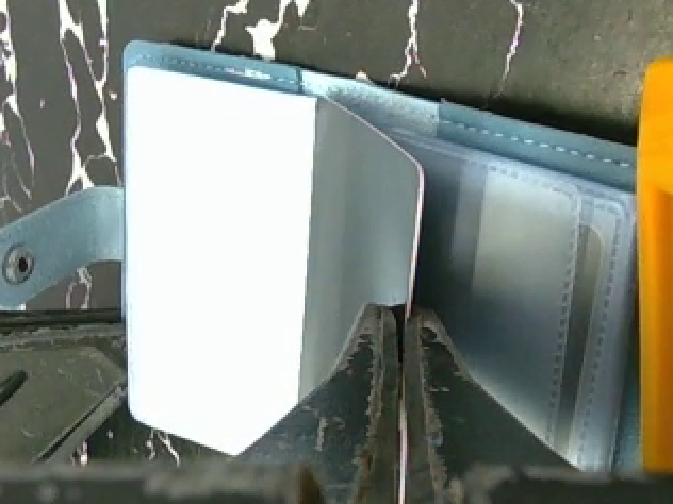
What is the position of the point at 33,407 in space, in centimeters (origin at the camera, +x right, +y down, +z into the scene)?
(-8.0, 4.1, 23.0)

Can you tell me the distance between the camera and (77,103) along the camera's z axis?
247 mm

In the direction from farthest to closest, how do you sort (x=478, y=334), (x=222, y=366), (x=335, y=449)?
(x=222, y=366)
(x=478, y=334)
(x=335, y=449)

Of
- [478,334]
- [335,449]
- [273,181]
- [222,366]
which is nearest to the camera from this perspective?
[335,449]

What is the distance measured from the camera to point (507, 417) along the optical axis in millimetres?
94

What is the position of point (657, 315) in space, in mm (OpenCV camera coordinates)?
(40, 8, 101)

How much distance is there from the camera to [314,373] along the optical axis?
0.187 m

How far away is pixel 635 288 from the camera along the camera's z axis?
133 mm

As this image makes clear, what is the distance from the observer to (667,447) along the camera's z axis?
0.103 m

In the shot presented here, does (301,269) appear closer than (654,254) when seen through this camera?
No

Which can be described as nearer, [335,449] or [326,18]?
[335,449]

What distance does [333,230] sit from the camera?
0.175 metres

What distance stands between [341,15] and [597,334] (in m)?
0.083

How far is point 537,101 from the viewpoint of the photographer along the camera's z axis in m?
0.144

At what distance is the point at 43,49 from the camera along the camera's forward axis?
0.831 feet

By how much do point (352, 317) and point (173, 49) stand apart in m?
0.087

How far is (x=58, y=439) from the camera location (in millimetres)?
236

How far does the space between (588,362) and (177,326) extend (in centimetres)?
10.8

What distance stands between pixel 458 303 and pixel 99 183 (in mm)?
134

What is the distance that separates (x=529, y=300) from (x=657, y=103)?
0.062m

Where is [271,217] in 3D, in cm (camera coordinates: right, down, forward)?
(-1.4, -0.8, 18.6)

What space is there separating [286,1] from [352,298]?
0.217 feet

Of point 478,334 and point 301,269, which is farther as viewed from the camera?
point 301,269
